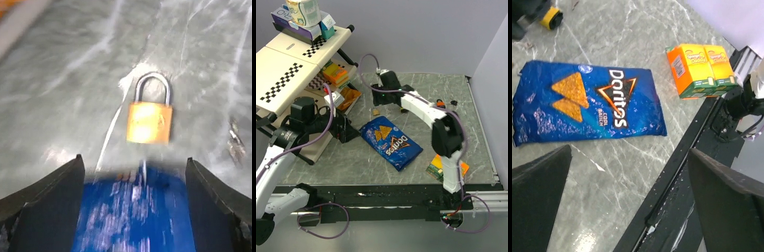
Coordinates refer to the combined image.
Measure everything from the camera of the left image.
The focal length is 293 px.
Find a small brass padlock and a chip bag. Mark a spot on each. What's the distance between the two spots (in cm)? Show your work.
Small brass padlock: pixel (149, 112), depth ~ 24.4 cm
Chip bag: pixel (139, 212), depth ~ 22.5 cm
Offset in the image plane ~ 7.9 cm
Depth offset = 24.4 - 22.5 = 1.9 cm
Total distance = sqrt(offset in the image plane**2 + depth offset**2) = sqrt(7.9**2 + 1.9**2) = 8.1 cm
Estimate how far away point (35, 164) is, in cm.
27.8
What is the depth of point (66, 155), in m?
0.272
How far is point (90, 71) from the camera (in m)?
0.260
